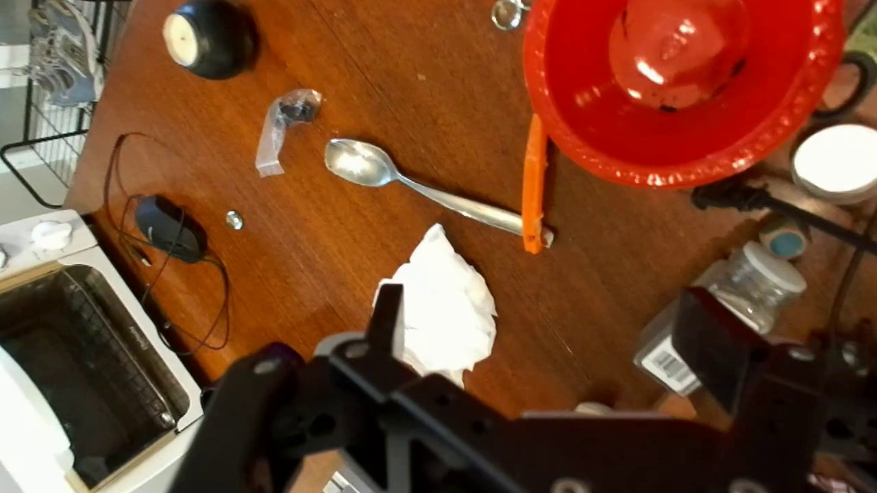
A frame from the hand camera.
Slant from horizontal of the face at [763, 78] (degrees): 64
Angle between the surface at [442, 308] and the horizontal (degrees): 2
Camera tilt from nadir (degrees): 39
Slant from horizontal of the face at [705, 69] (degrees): 1
